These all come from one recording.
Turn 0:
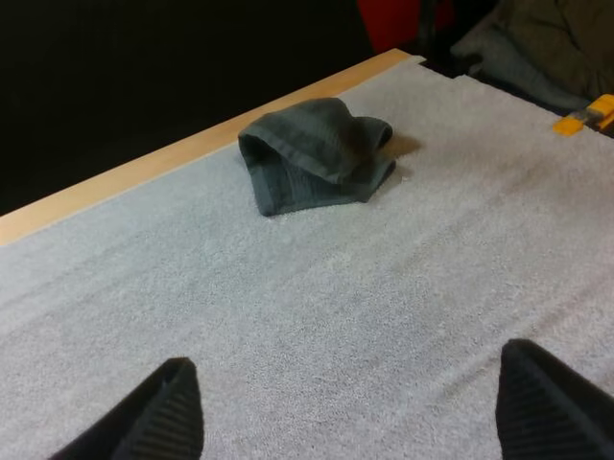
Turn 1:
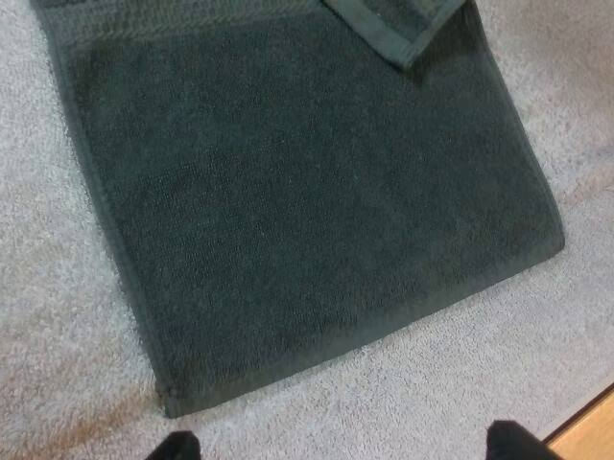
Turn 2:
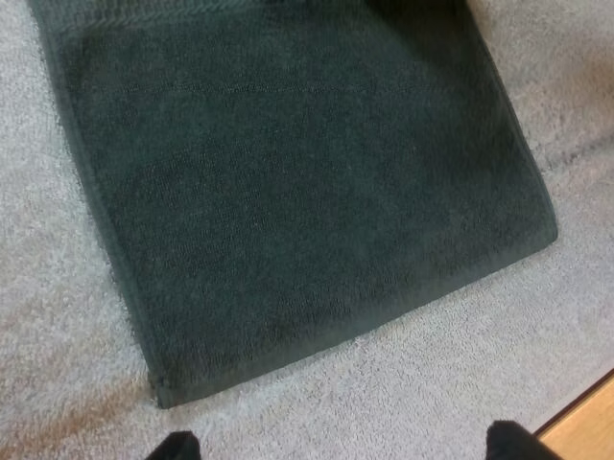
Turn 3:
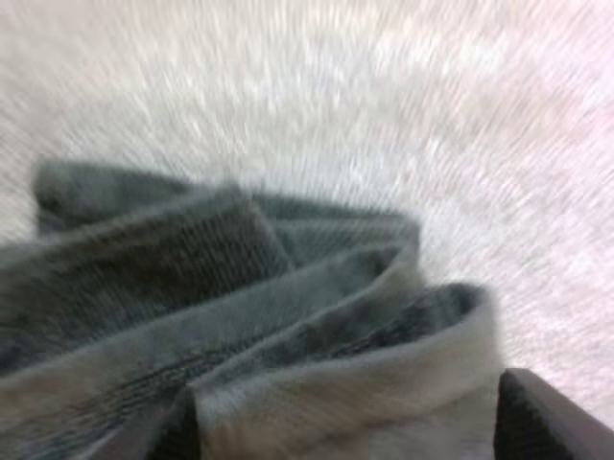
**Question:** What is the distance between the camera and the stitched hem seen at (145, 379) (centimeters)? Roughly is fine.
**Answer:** 12 cm

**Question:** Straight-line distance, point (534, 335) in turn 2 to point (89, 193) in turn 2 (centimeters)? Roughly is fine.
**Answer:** 31 cm

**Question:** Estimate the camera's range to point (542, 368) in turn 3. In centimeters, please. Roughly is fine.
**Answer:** 22 cm

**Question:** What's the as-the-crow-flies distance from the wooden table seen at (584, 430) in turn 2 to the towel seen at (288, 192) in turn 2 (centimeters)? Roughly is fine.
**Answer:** 27 cm

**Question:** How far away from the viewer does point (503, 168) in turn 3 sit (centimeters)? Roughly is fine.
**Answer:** 21 cm

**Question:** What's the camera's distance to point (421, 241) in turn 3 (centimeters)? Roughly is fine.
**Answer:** 21 cm

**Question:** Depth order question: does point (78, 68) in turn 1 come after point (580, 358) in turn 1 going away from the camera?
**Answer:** nope

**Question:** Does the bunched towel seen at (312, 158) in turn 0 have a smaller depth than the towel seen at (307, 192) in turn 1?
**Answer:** nope

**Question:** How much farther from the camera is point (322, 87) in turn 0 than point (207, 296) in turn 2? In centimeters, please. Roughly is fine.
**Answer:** 47 cm

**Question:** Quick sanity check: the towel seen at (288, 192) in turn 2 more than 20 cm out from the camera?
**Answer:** yep

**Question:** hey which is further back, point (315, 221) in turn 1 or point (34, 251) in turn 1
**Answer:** point (315, 221) in turn 1

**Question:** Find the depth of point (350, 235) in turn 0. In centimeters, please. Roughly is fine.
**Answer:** 58 cm

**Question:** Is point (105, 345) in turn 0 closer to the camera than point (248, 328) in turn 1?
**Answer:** nope

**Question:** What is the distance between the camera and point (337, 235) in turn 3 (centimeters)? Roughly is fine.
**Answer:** 14 cm

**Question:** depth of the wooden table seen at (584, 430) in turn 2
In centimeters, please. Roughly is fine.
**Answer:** 42 cm

